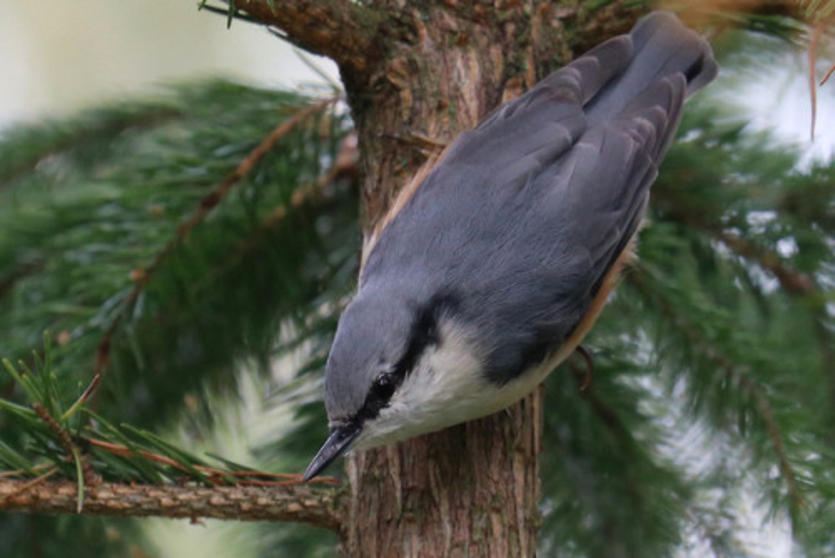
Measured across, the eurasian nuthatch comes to 1.9 in.
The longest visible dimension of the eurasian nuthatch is 5.1 in.
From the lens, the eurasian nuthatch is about 14.3 in away.
